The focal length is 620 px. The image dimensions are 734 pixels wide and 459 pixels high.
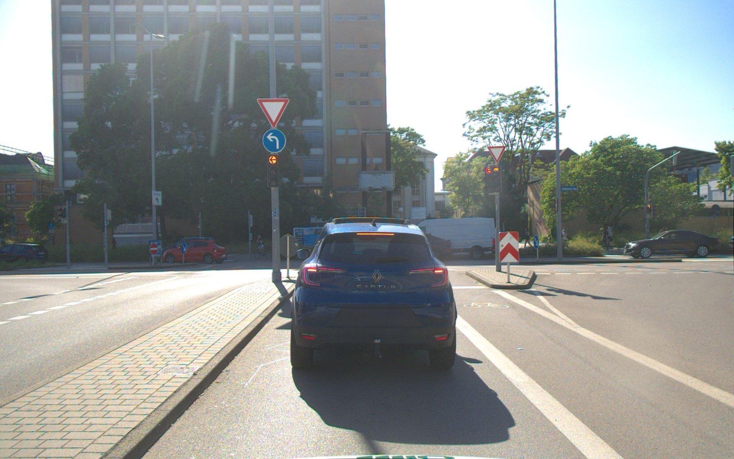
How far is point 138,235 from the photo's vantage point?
6832 centimetres

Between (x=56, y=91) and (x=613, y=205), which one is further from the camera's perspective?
(x=56, y=91)

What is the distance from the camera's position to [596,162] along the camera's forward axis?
1789 inches

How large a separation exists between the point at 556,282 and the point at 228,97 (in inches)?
1770

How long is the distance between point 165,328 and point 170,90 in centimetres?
4946

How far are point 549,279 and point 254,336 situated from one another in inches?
447

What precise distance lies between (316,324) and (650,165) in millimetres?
44974

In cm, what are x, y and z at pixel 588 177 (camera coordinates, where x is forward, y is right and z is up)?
(4557, 1594, 340)

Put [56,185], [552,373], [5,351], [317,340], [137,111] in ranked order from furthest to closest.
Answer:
[56,185]
[137,111]
[5,351]
[552,373]
[317,340]

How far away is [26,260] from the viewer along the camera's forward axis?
3684 centimetres

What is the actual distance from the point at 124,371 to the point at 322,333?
1983 millimetres

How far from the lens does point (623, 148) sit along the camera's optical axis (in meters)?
45.2

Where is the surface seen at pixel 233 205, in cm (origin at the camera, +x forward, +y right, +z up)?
(5264, -1194, 168)

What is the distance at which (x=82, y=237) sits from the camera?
68158mm

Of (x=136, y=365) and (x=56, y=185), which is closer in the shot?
(x=136, y=365)

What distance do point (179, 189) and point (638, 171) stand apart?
3562 cm

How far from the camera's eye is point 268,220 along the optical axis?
55.6 meters

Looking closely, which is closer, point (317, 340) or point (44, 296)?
point (317, 340)

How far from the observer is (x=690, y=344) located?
8172 millimetres

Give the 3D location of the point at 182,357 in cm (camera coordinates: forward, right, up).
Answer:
(670, -207, -136)

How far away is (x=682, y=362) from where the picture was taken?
7164 millimetres

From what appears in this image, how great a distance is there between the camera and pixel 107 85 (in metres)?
52.1

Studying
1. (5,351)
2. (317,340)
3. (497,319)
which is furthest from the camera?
(497,319)
